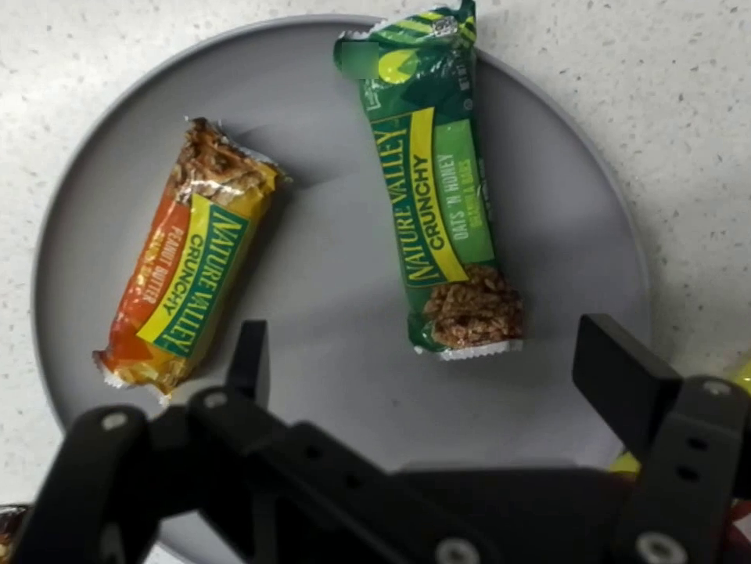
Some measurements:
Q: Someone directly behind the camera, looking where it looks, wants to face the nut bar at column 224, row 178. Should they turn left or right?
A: Left.
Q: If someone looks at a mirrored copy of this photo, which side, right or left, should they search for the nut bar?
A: Right.
